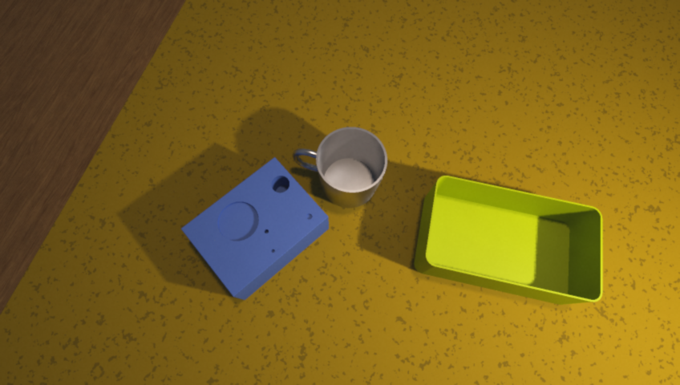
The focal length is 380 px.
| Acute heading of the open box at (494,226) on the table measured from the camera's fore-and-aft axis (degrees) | 81 degrees |
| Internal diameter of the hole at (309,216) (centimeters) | 0.8 cm |
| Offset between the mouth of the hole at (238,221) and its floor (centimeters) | 0.5 cm |
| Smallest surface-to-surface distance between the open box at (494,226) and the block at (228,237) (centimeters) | 13.5 cm |
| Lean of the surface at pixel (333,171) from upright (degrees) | 89 degrees |
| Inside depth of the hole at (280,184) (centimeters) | 3.9 cm |
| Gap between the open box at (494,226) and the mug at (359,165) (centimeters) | 7.3 cm |
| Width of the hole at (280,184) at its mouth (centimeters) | 2.5 cm |
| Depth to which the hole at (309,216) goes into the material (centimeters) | 0.3 cm |
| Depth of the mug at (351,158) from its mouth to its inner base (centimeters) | 8.8 cm |
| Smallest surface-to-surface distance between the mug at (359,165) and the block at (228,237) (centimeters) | 2.2 cm |
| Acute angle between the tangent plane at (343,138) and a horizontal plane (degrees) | 87 degrees |
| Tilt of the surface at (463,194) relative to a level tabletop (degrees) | 90 degrees |
